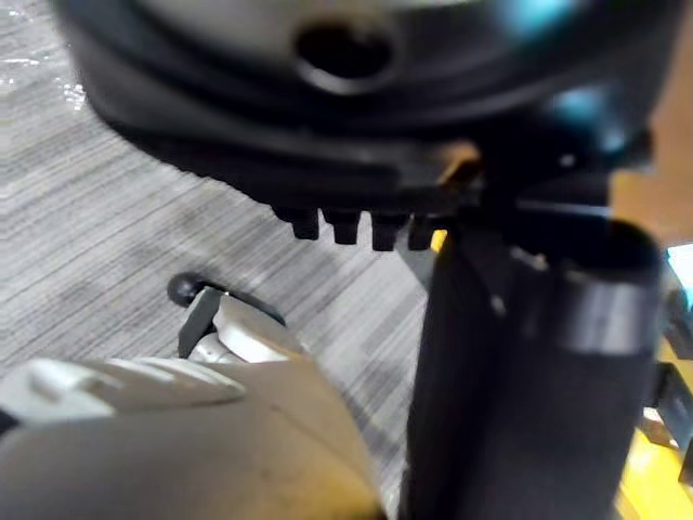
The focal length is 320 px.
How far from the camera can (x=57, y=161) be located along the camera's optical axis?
49.9 cm

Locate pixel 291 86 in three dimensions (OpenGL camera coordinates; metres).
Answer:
(-0.011, 0.031, -0.051)

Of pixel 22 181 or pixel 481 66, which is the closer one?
pixel 481 66

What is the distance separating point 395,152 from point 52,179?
661 millimetres

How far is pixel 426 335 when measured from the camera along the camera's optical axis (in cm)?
6.8

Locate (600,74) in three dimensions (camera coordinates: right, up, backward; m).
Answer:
(0.060, 0.051, -0.079)

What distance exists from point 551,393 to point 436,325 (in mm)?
21

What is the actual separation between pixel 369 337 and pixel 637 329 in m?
0.62

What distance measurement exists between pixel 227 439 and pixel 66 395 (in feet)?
0.18

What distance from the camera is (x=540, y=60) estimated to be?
6.2 centimetres

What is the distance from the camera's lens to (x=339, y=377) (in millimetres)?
623

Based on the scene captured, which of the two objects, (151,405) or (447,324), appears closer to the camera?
(447,324)

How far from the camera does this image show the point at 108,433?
0.10 meters

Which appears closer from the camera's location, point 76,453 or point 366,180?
point 366,180

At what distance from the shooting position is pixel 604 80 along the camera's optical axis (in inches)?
3.29

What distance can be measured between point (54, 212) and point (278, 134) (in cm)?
63.2

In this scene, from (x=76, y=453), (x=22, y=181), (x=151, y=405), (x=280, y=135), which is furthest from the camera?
(x=22, y=181)

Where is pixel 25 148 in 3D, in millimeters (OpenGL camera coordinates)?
(-514, 204, -486)

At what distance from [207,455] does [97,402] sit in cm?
4.3

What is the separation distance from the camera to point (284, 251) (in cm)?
60.9

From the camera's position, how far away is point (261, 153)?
62 mm

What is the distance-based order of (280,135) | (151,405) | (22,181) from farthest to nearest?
(22,181) > (151,405) > (280,135)

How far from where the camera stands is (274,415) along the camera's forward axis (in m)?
0.16
